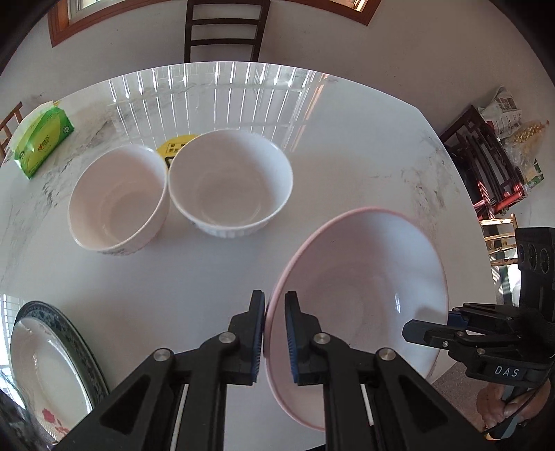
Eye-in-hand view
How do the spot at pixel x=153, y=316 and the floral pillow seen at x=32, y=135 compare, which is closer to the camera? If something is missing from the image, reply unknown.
unknown
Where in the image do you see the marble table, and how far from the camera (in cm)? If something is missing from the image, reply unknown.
x=347, y=138, 33.1 cm
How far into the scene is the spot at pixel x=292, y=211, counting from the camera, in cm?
25.5 cm.
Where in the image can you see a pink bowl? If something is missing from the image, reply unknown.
x=364, y=295
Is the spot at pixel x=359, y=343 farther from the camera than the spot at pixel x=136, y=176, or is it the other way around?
The spot at pixel x=136, y=176.
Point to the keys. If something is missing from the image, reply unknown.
unknown
